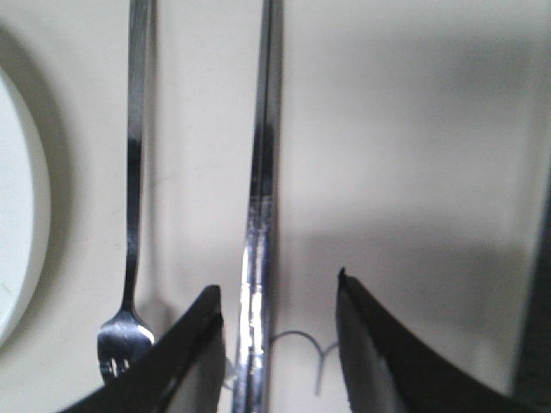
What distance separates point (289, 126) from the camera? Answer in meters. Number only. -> 0.163
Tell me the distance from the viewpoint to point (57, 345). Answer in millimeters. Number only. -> 183
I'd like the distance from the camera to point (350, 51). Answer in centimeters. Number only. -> 15.7
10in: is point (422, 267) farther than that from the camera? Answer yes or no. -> no
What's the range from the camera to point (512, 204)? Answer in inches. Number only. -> 5.7
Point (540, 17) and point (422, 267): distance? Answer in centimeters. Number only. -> 9.2
